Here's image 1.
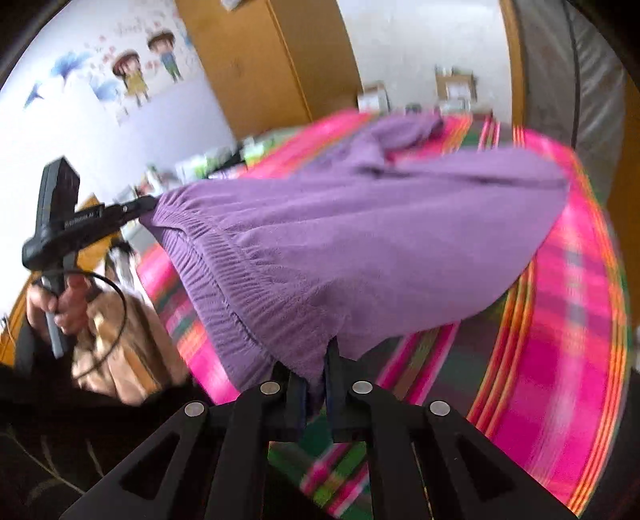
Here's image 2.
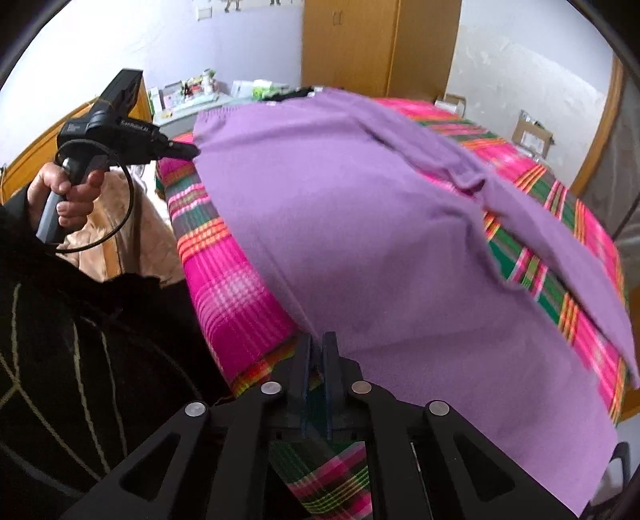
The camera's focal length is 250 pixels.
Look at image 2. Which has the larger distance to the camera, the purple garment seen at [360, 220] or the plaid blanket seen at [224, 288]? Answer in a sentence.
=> That would be the purple garment.
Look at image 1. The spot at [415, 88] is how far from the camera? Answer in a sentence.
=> That's 105.5 centimeters.
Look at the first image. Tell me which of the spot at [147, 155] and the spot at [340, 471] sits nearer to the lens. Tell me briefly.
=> The spot at [340, 471], it seems.
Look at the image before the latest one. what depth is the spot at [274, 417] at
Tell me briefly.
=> Looks like 7.1 centimeters.
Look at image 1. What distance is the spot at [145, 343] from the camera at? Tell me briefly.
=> Maybe 58.3 centimeters.
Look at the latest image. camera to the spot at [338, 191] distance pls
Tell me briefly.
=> About 21.0 centimeters from the camera.
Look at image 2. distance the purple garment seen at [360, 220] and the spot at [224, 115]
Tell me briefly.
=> Straight line: 35.8 centimeters.
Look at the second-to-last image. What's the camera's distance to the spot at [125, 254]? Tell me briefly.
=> Roughly 104.2 centimeters.
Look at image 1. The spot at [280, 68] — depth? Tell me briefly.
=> 89.6 centimeters or so.
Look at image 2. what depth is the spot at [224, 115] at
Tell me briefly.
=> Depth: 35.1 centimeters.
